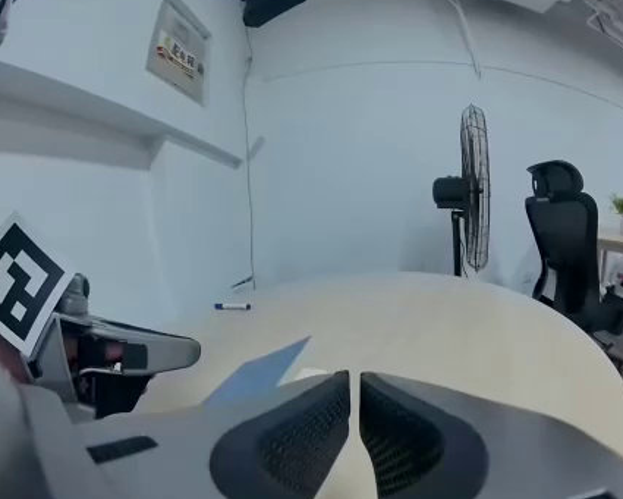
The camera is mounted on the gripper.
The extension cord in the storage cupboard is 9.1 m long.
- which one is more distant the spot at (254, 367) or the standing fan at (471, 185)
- The standing fan.
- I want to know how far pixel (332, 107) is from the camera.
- 1.46 m.
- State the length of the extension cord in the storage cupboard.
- 9.1 m
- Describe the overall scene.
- A gripper reaches over a pale, round-edged table with a marker and a flat blue item on it, and another gripper with a black-and-white square marker is at the left. Behind the table are a black standing fan and a black office chair against plain white walls.
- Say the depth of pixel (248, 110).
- 1.56 m.
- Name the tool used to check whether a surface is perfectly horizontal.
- A spirit level.
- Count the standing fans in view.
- One standing fan.
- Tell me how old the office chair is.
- I can't tell the chair's age from a photo.
